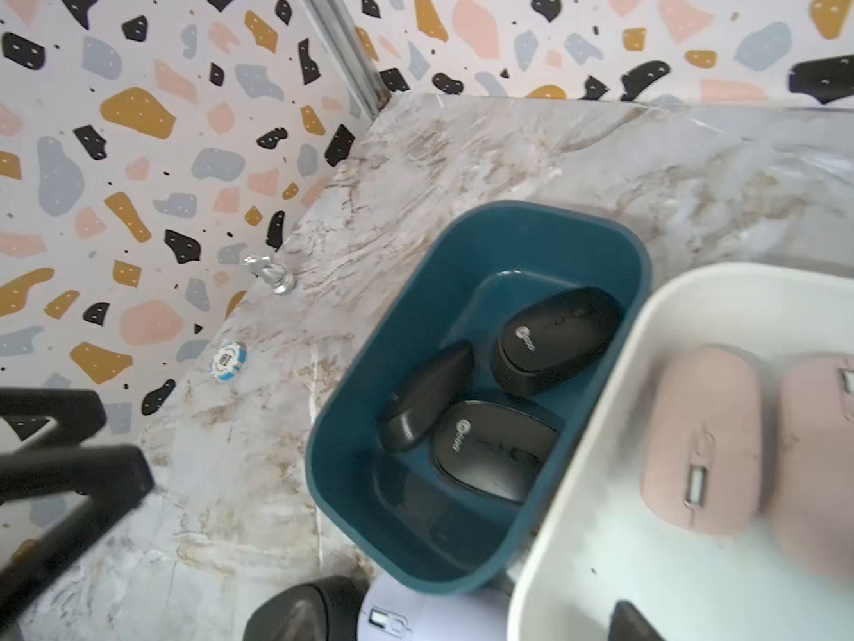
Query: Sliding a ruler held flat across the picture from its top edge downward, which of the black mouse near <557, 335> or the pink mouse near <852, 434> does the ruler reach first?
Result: The black mouse
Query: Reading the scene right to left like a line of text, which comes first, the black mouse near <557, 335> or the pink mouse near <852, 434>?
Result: The pink mouse
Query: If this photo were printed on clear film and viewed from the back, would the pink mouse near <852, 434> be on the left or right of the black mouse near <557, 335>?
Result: Left
